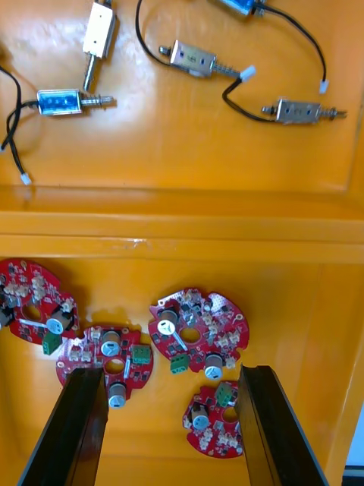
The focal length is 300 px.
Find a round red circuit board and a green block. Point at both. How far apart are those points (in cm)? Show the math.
Round red circuit board: pixel (19, 285), depth: about 25.5 cm
Green block: pixel (180, 363), depth: about 27.7 cm
Difference across the image: about 15.8 cm
Depth difference = 27.7 - 25.5 = 2.2 cm
Straight-line distance = sqrt(difference across the image^2 + depth difference^2) = sqrt(15.8^2 + 2.2^2) = 16.0 cm
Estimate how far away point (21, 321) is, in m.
0.273
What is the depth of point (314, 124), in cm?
22.4
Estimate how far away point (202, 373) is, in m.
0.296
